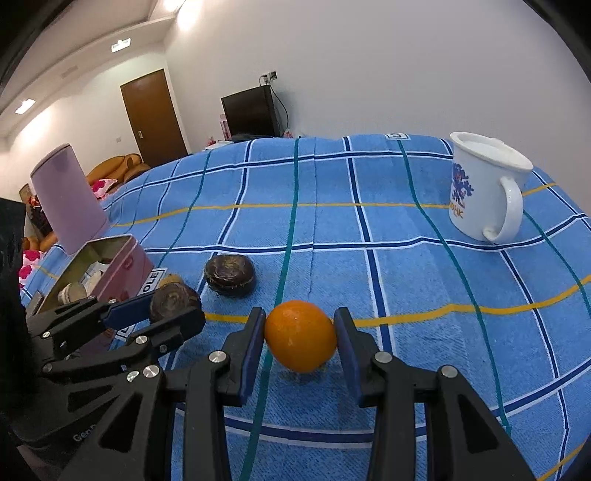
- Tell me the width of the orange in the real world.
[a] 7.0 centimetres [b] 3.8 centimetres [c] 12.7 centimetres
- b
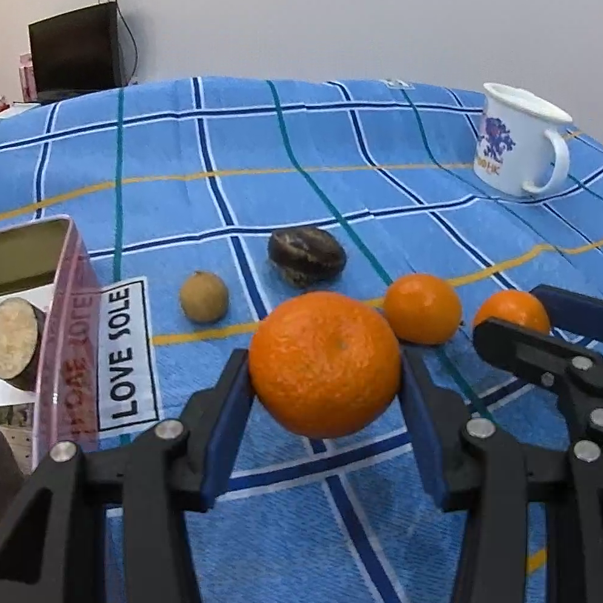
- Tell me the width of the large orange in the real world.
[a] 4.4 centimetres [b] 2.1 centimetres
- a
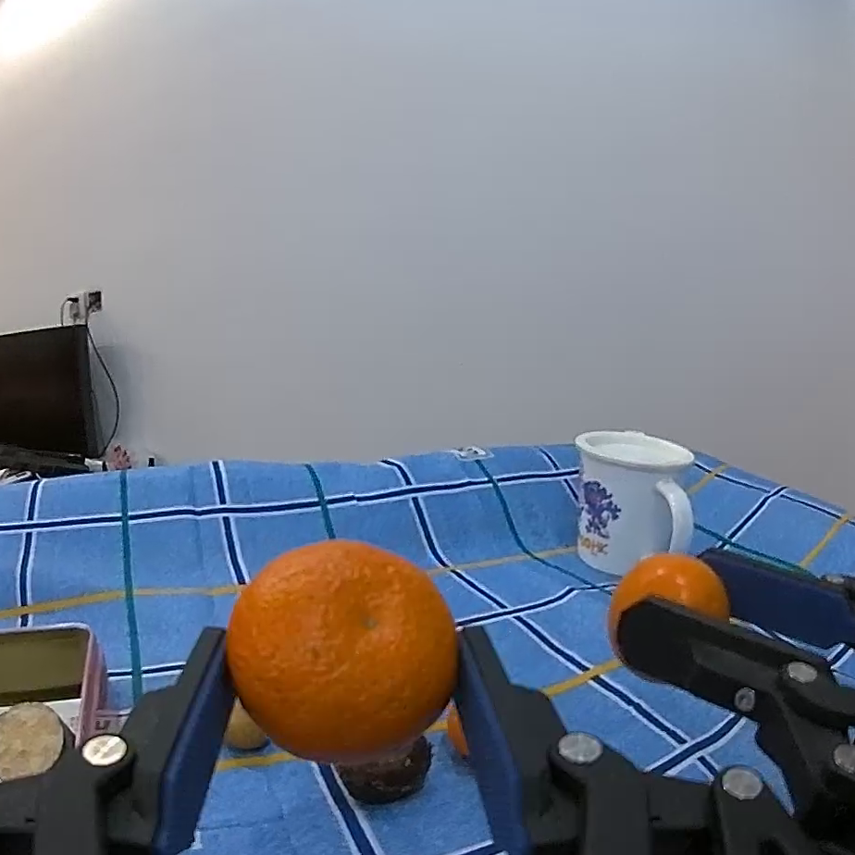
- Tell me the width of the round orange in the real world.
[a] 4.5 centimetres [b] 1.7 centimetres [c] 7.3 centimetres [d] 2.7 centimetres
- a
